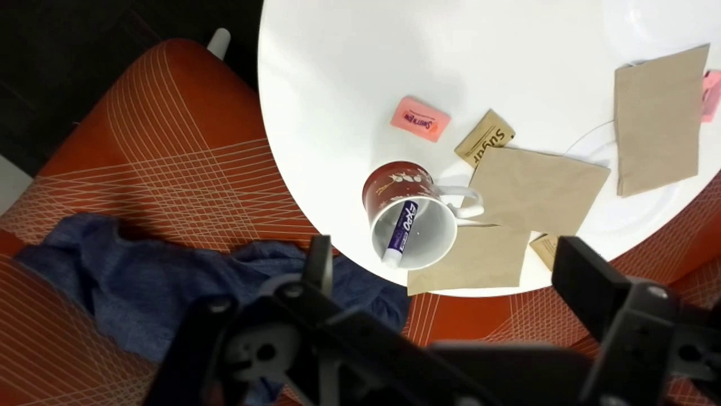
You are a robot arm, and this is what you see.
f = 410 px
How far back from the lens is the spot at (29, 120)? -> 113.3 cm
At what distance from the camera does the spot at (256, 105) appear? -> 77.5 cm
how far away is the spot at (29, 120) from the spot at (43, 96) -> 8.6 cm
How far apart are the spot at (256, 105) and the spot at (606, 132) in real space, point to point? -> 57.4 cm
Please report the distance between the lens and the spot at (606, 132). -> 49.9 cm
What distance separates the spot at (69, 318) from the camera? -> 77.4 cm
Measure how far the spot at (69, 318) and the spot at (421, 161) are from each other. -> 72.9 cm
What's the distance to the spot at (43, 96) from the camera position? -> 110.9 cm
